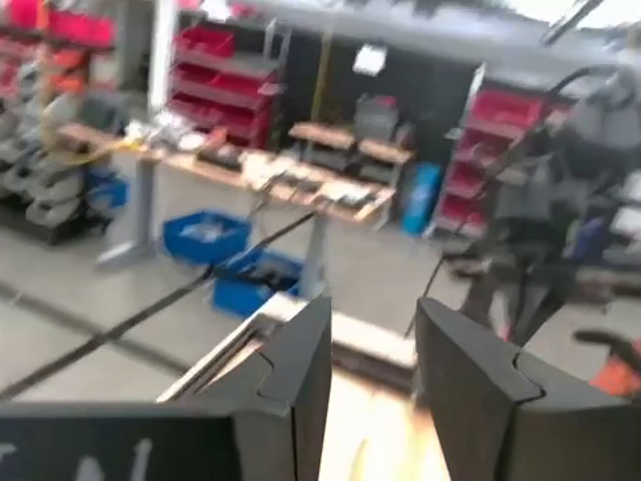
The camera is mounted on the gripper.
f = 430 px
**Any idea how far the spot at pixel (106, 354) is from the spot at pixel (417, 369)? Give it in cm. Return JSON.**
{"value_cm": 164.0}

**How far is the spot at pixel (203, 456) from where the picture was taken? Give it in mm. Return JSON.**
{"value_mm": 35}

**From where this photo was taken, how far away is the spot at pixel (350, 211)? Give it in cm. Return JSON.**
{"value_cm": 202.7}

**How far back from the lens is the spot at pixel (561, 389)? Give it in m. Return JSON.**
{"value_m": 0.061}

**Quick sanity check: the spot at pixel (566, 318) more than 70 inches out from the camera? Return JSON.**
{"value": true}

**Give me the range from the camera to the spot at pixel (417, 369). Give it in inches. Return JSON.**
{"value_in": 31.2}

